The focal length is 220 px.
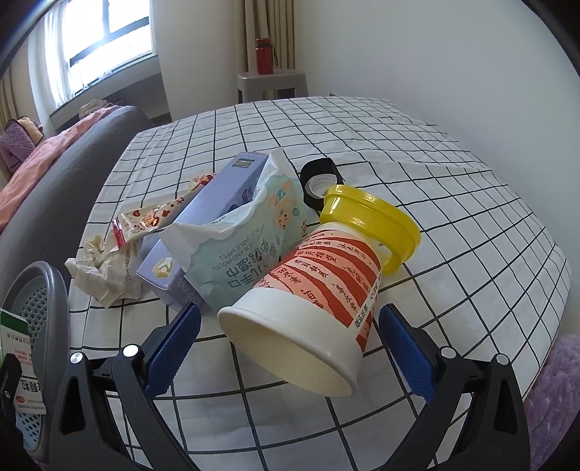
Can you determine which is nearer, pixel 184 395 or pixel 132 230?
pixel 184 395

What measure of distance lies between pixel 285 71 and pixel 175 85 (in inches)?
45.42

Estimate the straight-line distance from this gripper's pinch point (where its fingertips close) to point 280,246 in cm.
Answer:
3.8

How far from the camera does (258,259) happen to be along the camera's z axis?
0.423 feet

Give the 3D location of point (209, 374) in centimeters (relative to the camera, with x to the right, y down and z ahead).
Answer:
(-5.1, 8.3, 11.6)

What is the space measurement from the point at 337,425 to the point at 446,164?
37.5 cm

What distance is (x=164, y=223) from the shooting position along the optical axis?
0.504 feet

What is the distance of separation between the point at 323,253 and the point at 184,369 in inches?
4.55

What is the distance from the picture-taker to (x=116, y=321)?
133mm

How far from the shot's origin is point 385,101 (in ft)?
1.72

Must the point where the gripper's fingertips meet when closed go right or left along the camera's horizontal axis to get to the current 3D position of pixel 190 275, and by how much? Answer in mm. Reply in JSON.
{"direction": "left", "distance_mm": 58}

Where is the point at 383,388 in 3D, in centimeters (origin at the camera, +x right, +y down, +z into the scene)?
(5.8, 9.0, 10.7)

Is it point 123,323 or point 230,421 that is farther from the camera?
point 123,323

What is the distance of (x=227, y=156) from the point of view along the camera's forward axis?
28.5 cm

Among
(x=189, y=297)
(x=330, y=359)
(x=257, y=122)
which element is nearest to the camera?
(x=330, y=359)

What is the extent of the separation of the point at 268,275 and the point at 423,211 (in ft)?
0.63

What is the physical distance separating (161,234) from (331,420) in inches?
5.54

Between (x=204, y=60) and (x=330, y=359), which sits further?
(x=204, y=60)

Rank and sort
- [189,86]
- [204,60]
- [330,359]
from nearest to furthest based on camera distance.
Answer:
[330,359], [204,60], [189,86]

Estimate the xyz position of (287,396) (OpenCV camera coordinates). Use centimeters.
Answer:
(-0.1, 9.0, 10.8)

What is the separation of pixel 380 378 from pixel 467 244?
16.7cm

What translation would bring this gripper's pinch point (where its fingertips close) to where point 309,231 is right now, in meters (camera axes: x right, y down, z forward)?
(0.016, -0.046, 0.064)

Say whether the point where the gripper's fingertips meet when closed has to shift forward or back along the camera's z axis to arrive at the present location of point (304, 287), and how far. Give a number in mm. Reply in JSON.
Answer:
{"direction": "back", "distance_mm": 44}

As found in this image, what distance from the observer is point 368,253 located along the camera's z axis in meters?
0.11

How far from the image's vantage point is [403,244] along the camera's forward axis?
115 millimetres

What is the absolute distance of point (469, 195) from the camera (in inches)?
9.12

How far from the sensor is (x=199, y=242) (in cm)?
11.2
